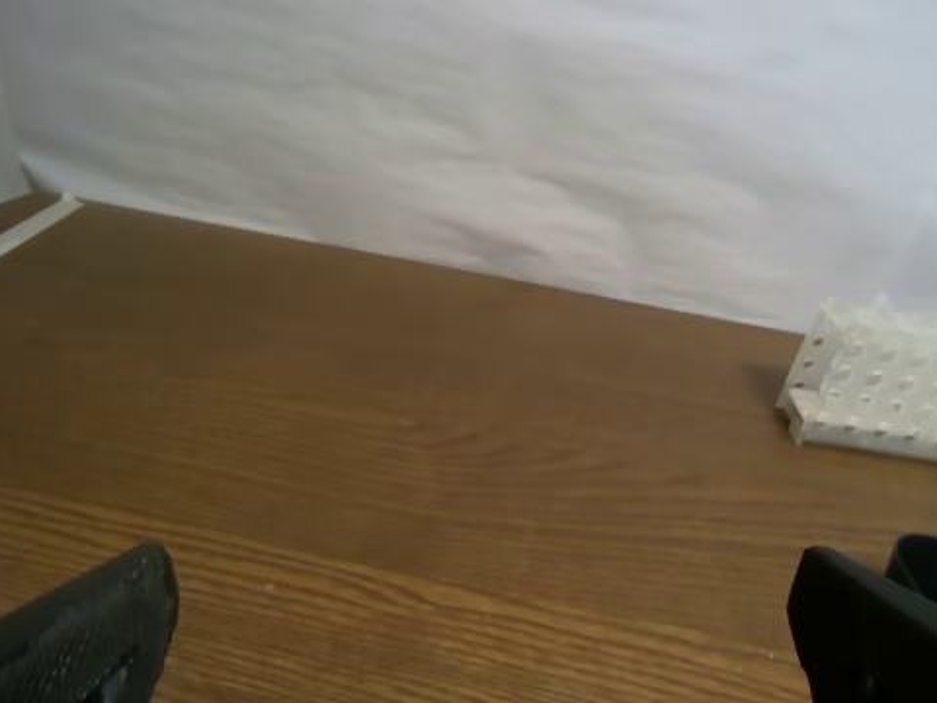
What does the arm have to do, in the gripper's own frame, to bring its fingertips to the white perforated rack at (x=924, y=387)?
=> right: 294 mm, down: 136 mm, forward: 310 mm
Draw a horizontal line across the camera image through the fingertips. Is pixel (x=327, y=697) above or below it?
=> below
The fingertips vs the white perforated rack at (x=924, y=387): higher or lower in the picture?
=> lower
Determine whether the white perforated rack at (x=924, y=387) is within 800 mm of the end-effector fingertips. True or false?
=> true
